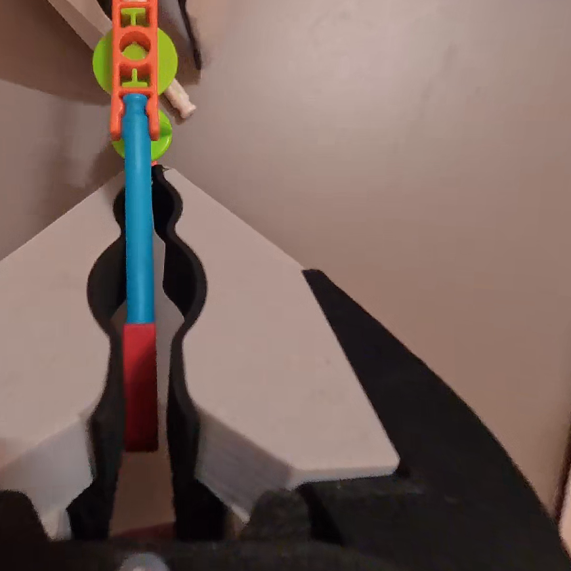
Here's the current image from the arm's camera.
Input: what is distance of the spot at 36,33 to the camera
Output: Looks like 15.8 centimeters.
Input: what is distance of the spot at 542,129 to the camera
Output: Looks like 20.5 centimeters.
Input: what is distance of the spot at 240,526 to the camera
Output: Looks like 8.7 centimeters.
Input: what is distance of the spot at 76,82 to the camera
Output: Looks like 16.2 centimeters.
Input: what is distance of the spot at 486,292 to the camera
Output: Looks like 20.3 centimeters.
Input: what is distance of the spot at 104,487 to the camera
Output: Looks like 17.0 centimeters.
